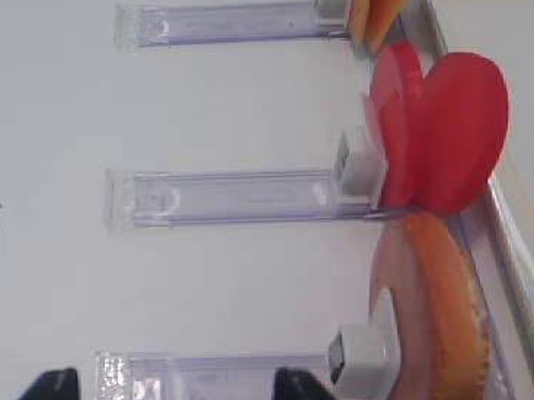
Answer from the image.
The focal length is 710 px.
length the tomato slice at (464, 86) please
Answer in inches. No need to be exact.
3
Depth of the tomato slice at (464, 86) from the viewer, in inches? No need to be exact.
13
